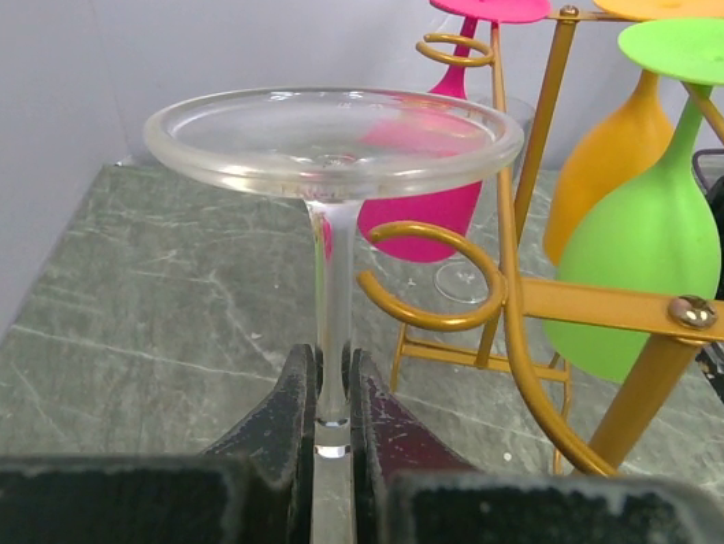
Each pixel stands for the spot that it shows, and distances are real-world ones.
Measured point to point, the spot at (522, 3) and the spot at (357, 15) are forty-eight centimetres apart.
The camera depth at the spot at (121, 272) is sixty-one centimetres.
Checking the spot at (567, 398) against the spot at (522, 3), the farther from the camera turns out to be the spot at (567, 398).
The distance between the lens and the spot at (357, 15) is seventy-two centimetres.
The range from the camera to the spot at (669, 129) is thirty-one centimetres.
